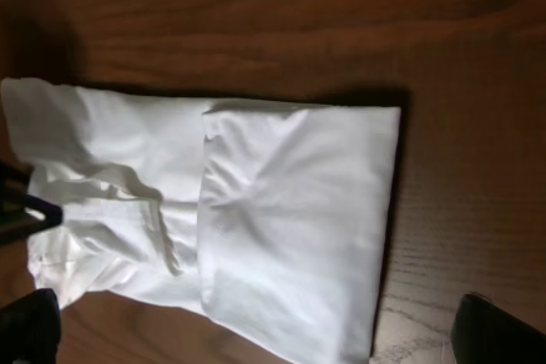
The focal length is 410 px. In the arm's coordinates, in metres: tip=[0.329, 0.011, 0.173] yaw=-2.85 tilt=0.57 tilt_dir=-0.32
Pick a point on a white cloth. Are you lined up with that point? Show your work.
White cloth: pixel (223, 192)
Going straight down, the gripper lands at: (392, 203)
Gap right in the image ≈ -0.123 m
Gap up in the image ≈ -0.002 m
Image right, in the arm's axes = (cos(yaw), sin(yaw)) = (cos(-2.85), sin(-2.85)) = (-0.958, -0.287)
Image up, in the arm's axes = (-sin(yaw), cos(yaw)) = (0.287, -0.958)
Move = gap right * image right + gap up * image up = -0.123 * (-0.958, -0.287) + (-0.002) * (0.287, -0.958) = (0.117, 0.037) m
Target = tip + move = (0.329, 0.011) + (0.117, 0.037) = (0.446, 0.048) m
Length of the move = sqrt(0.117^2 + 0.037^2) = 0.123 m
Lined up (within 0.02 m)? 0.123 >= 0.02, so no
